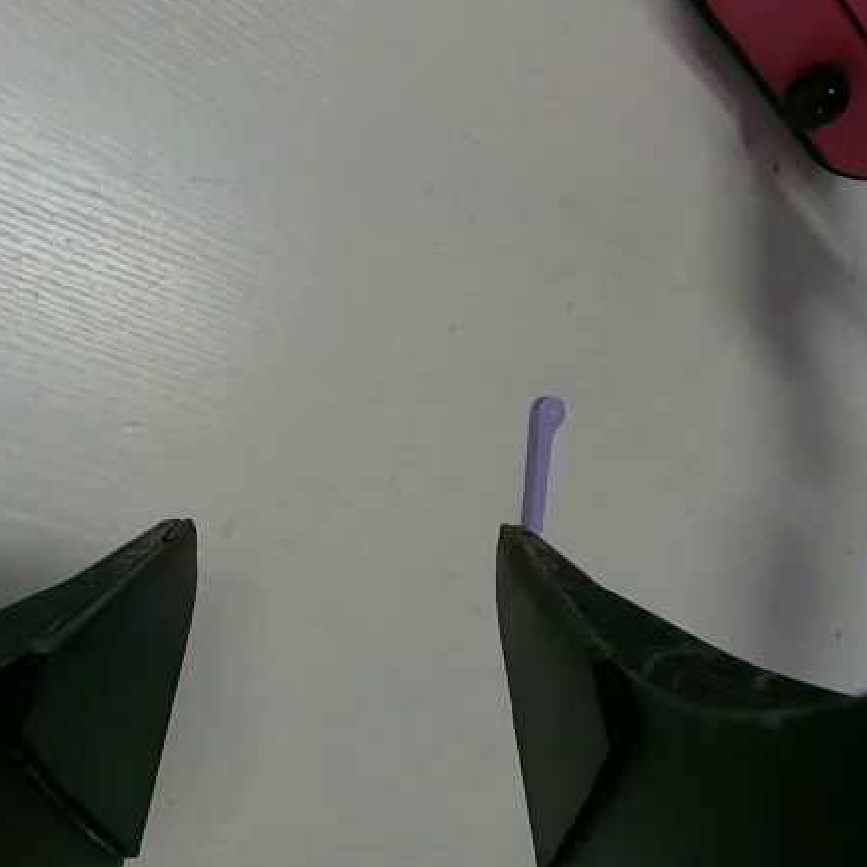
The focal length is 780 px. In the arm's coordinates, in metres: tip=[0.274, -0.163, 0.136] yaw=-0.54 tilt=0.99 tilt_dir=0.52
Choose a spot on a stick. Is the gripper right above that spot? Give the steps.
Stick: at (542, 465)
Where the gripper would land: (126, 484)
Offset right in the picture ≈ 0.185 m
Offset up in the picture ≈ -0.001 m
Picture right, in the arm's axes = (cos(yaw), sin(yaw)) = (cos(-0.54), sin(-0.54)) = (0.858, -0.514)
Picture up, in the arm's axes = (-sin(yaw), cos(yaw)) = (0.514, 0.858)
Move = offset right × picture right + offset up × picture up = 0.185 × (0.858, -0.514) + (-0.001) × (0.514, 0.858) = (0.158, -0.096) m
New position = tip + move = (0.274, -0.163) + (0.158, -0.096) = (0.432, -0.259) m
Distance to move = √(0.158² + (-0.096)²) = 0.185 m
Lined up (within 0.02 m)? 0.185 ≥ 0.02, so no
